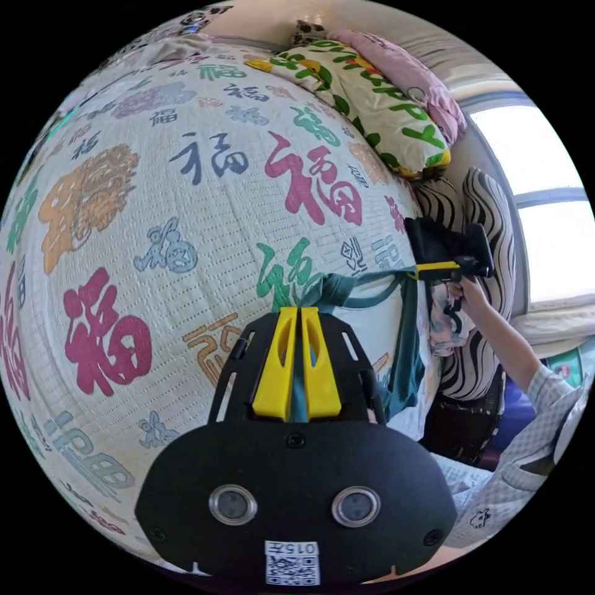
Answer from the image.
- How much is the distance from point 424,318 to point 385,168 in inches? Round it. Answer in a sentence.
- The distance from point 424,318 to point 385,168 is 24 inches.
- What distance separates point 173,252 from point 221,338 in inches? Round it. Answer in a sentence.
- From point 173,252 to point 221,338 it is 5 inches.
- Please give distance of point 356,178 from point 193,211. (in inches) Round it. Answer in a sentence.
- Taking depth into account, point 356,178 and point 193,211 are 16 inches apart.
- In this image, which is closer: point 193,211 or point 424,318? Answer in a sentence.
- Looking at point 193,211 and point 424,318, what sits nearer the lens is point 193,211.
